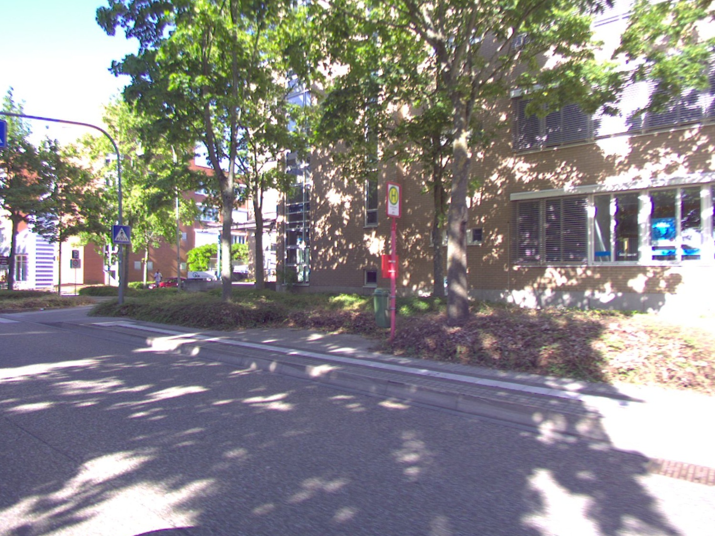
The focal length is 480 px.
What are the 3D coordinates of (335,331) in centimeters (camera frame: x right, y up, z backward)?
(-50, -138, -1064)

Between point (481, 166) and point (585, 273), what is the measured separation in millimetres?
5303

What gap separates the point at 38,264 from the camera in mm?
43368

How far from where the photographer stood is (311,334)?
10.3 meters

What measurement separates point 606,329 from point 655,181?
10.5 m

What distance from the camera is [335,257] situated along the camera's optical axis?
2232cm

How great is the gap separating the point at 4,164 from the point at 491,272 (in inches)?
899

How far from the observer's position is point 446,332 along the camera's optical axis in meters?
8.17

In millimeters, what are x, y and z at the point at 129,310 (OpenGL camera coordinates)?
(-7263, -1302, -14512)

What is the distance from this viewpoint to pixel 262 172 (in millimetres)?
19942

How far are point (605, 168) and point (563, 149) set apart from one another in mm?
1520

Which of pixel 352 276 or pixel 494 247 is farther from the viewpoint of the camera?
pixel 352 276

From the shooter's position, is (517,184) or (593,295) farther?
(517,184)

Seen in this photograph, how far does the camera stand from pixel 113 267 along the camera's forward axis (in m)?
49.5

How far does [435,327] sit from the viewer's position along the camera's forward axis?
8.32 metres

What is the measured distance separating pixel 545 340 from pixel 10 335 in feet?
37.2

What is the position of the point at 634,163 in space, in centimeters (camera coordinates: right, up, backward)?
(864, 320, -1583)

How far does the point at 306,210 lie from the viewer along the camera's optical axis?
2360 centimetres

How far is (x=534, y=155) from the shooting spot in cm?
1758

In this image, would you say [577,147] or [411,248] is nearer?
[577,147]

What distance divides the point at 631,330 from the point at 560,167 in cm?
1139

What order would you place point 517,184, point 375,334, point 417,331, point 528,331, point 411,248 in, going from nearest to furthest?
1. point 528,331
2. point 417,331
3. point 375,334
4. point 517,184
5. point 411,248

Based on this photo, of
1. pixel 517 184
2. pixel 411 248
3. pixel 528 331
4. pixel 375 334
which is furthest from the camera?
pixel 411 248
